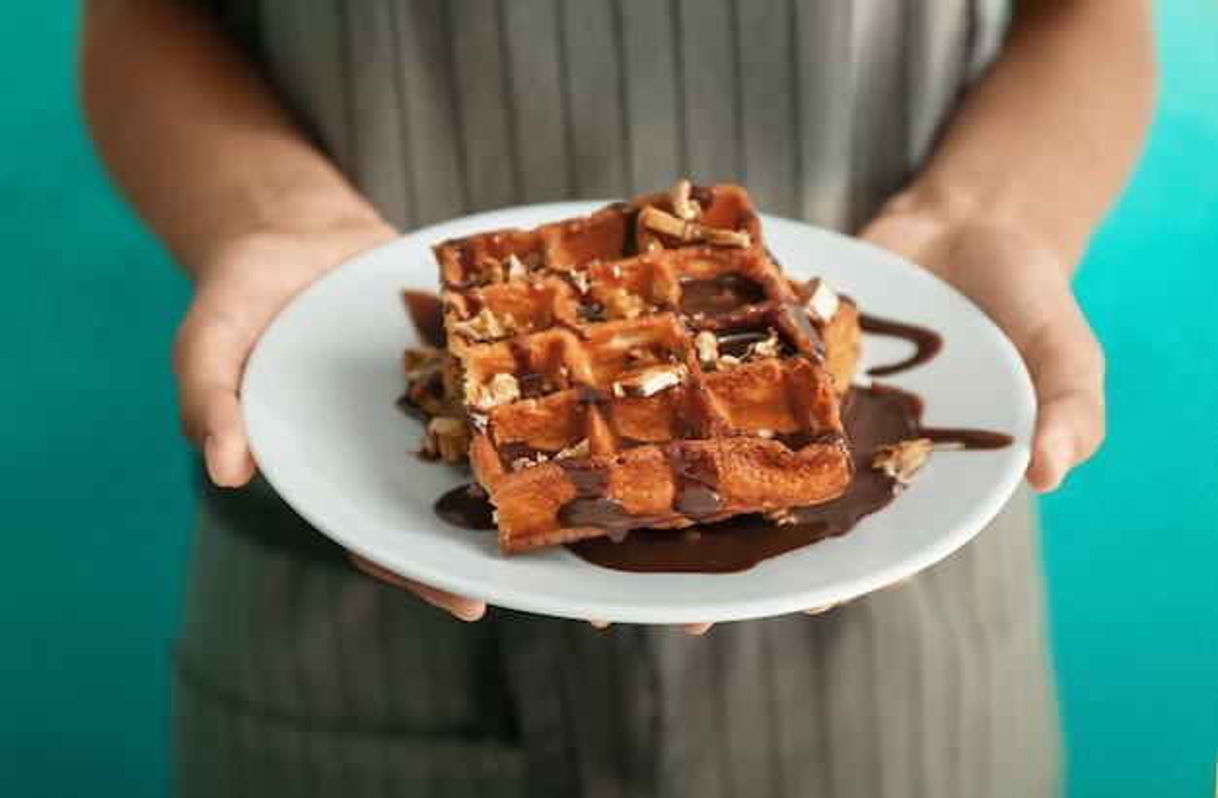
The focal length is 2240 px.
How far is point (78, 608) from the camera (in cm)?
95.1
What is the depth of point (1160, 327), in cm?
75.4
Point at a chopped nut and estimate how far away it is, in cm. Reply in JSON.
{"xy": [689, 228], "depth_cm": 74.5}
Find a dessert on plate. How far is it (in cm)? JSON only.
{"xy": [635, 372], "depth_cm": 69.3}
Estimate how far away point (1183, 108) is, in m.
0.862
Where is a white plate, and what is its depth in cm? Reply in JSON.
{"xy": [394, 489], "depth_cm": 68.4}
